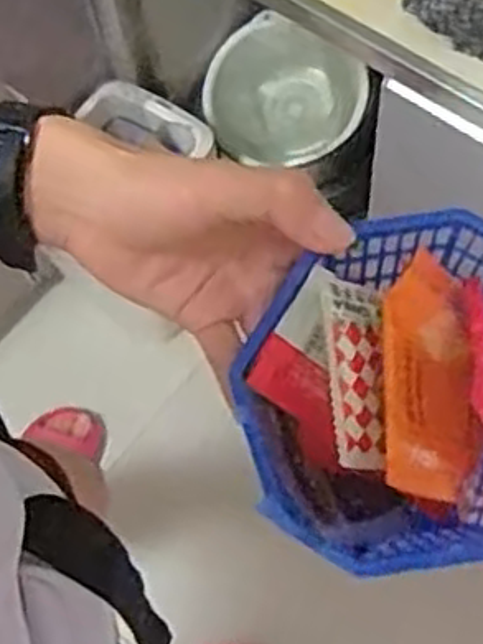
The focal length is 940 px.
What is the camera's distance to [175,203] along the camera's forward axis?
0.346 metres

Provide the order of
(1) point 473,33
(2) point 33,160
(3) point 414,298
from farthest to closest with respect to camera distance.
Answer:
(1) point 473,33 > (2) point 33,160 > (3) point 414,298

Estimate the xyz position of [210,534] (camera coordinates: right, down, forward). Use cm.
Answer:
(-4.9, 32.7, 148.9)

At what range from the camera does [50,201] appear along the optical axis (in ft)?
1.225

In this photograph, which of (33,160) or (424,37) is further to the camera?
(424,37)

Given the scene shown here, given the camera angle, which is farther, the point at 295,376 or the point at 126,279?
the point at 126,279

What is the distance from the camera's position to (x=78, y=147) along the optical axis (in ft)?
1.197

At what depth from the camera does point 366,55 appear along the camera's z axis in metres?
0.832

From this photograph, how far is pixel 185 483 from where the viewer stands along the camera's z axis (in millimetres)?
1505

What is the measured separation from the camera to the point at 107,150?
0.360 m

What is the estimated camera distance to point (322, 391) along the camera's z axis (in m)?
0.330

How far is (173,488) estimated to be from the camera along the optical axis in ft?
4.934

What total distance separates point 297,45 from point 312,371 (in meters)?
1.104

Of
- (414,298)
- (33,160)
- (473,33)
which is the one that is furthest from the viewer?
(473,33)

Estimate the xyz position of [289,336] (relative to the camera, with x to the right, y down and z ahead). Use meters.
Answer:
(0.016, 0.005, 0.324)

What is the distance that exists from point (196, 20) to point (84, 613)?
1115 millimetres

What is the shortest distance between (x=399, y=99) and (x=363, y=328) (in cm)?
60.5

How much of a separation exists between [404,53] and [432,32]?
30mm

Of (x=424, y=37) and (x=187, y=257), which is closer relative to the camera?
(x=187, y=257)

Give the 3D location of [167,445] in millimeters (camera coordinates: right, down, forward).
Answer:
(-118, 194, 1510)

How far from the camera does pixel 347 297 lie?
32.3 centimetres

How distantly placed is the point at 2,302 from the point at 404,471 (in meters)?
1.279

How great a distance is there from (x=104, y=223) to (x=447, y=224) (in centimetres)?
13.2
